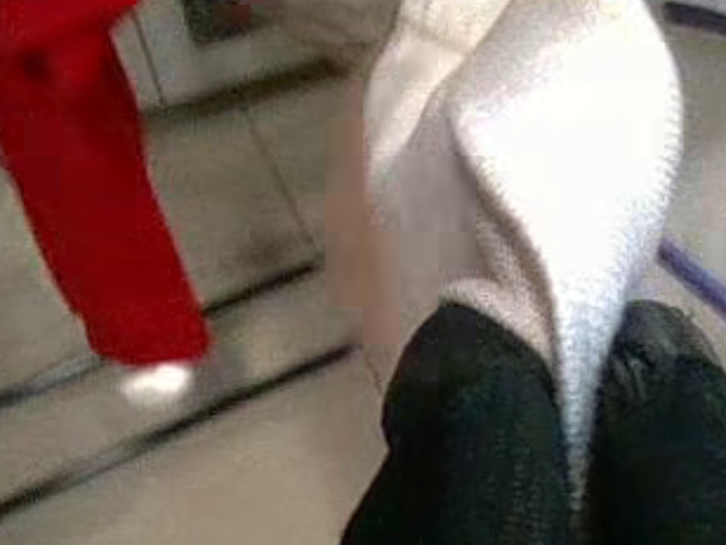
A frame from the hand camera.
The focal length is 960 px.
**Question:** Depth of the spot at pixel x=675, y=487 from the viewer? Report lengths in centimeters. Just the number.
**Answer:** 6.0

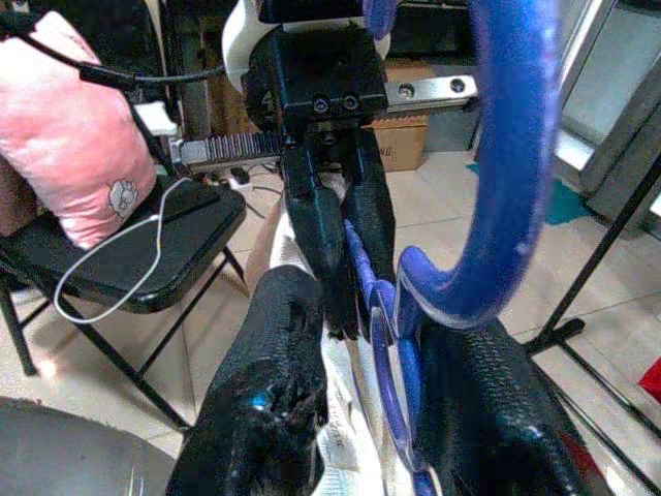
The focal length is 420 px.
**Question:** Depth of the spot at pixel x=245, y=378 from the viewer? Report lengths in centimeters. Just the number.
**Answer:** 6.2

